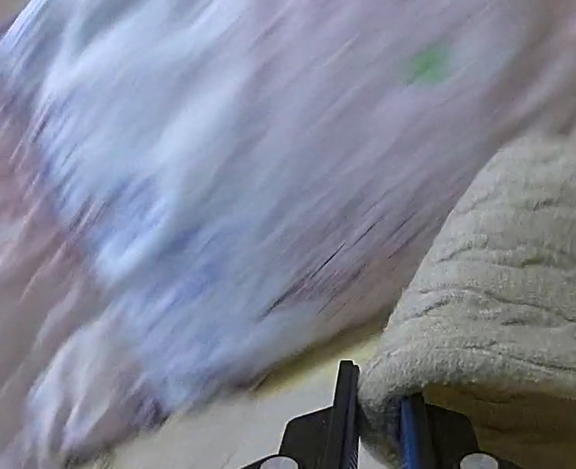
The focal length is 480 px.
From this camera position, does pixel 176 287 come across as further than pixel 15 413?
No

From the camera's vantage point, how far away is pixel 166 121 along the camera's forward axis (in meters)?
0.274

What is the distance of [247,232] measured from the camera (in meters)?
0.276

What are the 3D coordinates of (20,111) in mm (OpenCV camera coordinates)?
(-235, -105, 358)

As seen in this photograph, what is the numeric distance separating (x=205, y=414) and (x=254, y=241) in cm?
14.3

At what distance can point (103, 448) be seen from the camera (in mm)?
403

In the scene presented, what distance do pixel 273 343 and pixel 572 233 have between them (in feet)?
0.751

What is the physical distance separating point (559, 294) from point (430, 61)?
0.159 metres

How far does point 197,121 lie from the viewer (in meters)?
0.264

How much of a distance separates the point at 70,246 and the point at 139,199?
0.430 feet

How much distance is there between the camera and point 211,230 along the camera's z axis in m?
0.283

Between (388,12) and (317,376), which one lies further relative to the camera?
(317,376)

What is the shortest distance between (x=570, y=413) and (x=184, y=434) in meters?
0.278

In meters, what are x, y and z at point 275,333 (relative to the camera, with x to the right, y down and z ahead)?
(-0.009, 0.062, 0.301)

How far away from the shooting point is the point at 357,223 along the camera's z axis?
25.6cm

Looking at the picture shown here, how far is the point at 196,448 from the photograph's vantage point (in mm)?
310

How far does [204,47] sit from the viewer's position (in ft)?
0.836

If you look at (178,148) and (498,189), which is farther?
(178,148)

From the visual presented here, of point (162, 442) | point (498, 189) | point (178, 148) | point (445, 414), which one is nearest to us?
point (445, 414)

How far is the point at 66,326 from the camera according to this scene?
393 mm

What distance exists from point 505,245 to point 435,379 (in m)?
0.042

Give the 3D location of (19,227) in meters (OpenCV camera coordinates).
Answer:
(-0.236, -0.009, 0.371)

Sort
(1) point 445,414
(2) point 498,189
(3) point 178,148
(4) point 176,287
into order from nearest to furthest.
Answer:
(1) point 445,414 < (2) point 498,189 < (3) point 178,148 < (4) point 176,287
